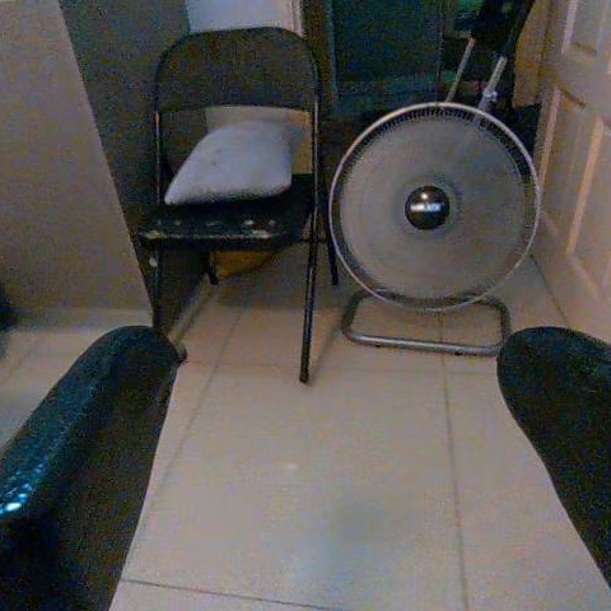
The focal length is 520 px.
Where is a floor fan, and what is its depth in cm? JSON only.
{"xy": [435, 190], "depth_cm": 105.2}
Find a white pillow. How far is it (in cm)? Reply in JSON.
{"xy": [243, 159], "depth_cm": 103.6}
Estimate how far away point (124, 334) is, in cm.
9.2
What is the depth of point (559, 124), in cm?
131.1
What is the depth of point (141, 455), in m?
0.084
